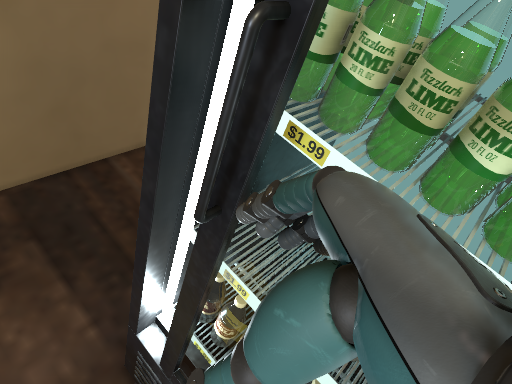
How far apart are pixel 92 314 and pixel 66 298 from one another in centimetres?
11.8

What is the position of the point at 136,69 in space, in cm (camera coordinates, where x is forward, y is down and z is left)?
(161.9, -57.6, 56.2)

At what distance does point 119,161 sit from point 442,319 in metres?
1.959

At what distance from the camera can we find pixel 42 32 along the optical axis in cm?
123.2

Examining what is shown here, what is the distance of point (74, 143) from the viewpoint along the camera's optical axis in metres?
1.643

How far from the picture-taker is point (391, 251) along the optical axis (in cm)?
9.0

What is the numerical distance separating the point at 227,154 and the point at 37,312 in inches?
47.47

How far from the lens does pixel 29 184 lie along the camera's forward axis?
5.225 feet

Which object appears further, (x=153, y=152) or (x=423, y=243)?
(x=153, y=152)

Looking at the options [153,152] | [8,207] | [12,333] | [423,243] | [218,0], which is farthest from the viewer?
[8,207]

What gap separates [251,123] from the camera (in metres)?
0.366

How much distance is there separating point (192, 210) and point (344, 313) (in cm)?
57.6

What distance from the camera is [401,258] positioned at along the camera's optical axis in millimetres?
87

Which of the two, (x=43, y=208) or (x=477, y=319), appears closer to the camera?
(x=477, y=319)

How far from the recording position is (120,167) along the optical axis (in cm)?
183.2

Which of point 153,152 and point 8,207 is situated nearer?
point 153,152

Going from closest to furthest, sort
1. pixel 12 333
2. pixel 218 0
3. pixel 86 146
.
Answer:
pixel 218 0 → pixel 12 333 → pixel 86 146

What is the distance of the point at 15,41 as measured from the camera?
46.88 inches

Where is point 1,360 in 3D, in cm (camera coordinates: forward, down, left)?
(110.3, 54.0, 81.5)

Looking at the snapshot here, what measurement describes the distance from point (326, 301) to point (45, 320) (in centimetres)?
142.6

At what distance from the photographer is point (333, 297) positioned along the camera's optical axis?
0.310ft

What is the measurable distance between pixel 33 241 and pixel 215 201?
128.9cm

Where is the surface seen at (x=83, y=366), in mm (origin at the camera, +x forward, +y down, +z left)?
(1157, 586, 580)
